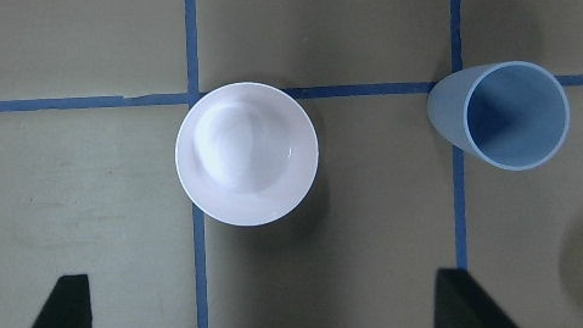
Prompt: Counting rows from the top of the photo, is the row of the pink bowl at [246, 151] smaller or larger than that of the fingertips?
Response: smaller

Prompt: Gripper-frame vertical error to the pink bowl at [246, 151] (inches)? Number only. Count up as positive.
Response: -1.8

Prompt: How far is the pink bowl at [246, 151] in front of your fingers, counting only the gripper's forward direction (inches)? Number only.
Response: 13.8

